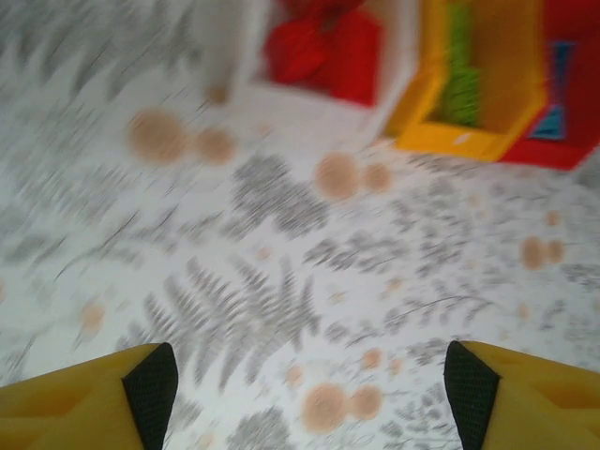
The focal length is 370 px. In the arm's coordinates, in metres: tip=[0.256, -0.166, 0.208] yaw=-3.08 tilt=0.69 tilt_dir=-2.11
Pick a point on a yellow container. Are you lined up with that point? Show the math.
Yellow container: pixel (507, 25)
Going straight down, the gripper lands at: (197, 297)
Error right in the picture ≈ 0.261 m
Error up in the picture ≈ 0.237 m
Picture right, in the arm's axes = (cos(yaw), sin(yaw)) = (cos(-3.08), sin(-3.08)) = (-0.998, -0.062)
Picture up, in the arm's axes = (-sin(yaw), cos(yaw)) = (0.062, -0.998)
Move = error right × picture right + error up × picture up = 0.261 × (-0.998, -0.062) + 0.237 × (0.062, -0.998) = (-0.246, -0.253) m
Goal = tip + move = (0.256, -0.166) + (-0.246, -0.253) = (0.010, -0.419) m
Distance to move = √((-0.246)² + (-0.253)²) = 0.353 m
Lined up (within 0.02 m)? 0.353 ≥ 0.02, so no
